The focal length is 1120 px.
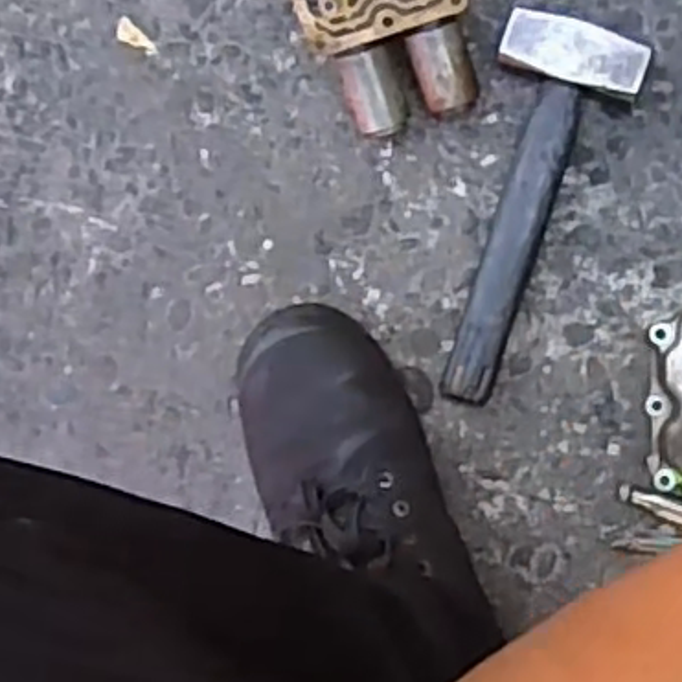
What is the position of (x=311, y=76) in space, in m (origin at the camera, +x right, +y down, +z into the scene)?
(-0.019, -0.176, 0.743)

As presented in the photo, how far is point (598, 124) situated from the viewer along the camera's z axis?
703 mm

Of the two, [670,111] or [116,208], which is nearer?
[670,111]

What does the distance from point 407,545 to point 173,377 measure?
0.712ft

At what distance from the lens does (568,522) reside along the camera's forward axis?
0.704 metres

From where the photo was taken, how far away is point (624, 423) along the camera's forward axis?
69.8 centimetres

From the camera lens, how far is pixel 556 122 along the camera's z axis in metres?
0.684

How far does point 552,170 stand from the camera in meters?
0.686

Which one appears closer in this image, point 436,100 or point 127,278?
point 436,100

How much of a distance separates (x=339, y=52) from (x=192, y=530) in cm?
34.7

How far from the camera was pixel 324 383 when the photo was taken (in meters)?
0.665

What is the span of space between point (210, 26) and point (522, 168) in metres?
0.236

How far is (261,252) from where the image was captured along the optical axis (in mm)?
747

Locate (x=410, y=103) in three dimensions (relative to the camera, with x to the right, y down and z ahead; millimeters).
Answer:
(45, -153, 714)

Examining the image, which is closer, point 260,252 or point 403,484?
point 403,484

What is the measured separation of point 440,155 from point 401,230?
55 millimetres

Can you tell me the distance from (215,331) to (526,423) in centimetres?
21.2

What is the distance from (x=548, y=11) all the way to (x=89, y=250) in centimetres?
34.3

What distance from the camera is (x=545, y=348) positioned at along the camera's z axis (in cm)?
71.2

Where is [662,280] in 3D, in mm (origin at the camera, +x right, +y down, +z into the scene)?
(205, -38, 697)

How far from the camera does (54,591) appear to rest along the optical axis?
322 millimetres
